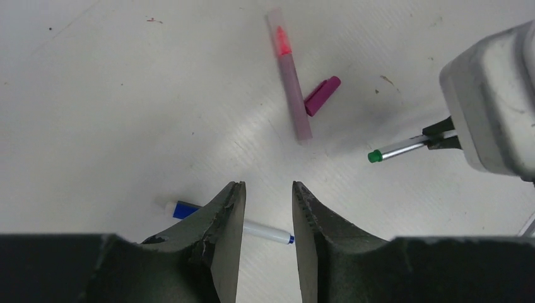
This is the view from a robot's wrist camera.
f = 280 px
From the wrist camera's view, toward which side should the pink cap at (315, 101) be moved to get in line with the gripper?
Left.
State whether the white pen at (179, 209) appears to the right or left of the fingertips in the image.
Left.
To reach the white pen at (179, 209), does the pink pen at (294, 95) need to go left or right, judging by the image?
Left.
